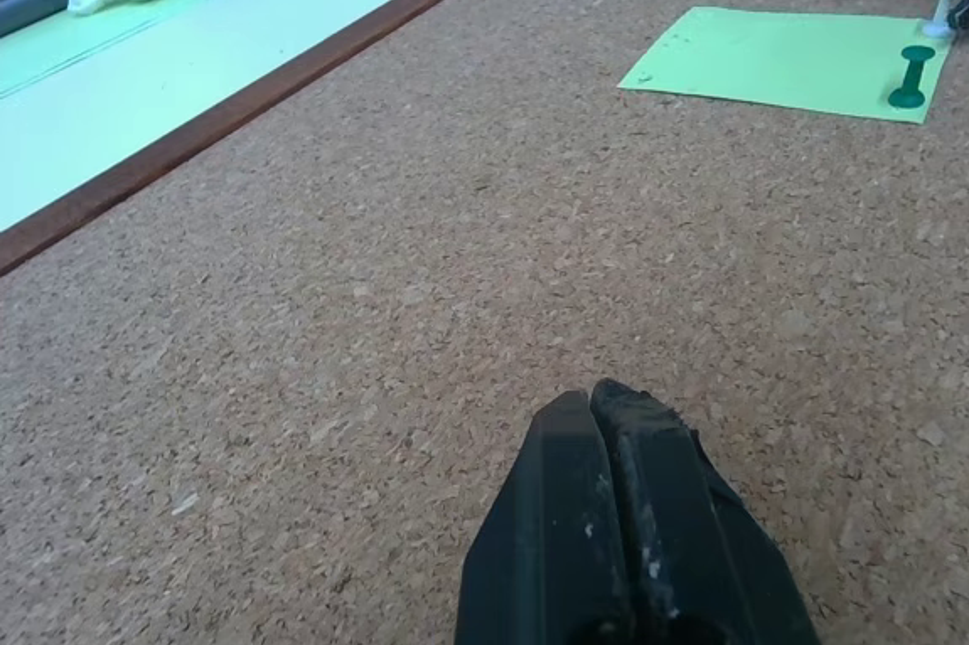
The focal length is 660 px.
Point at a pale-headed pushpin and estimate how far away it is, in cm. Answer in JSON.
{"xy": [907, 96], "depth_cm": 15.2}
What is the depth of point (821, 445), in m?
0.100
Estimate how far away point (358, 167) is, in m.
0.175
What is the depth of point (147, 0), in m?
0.368
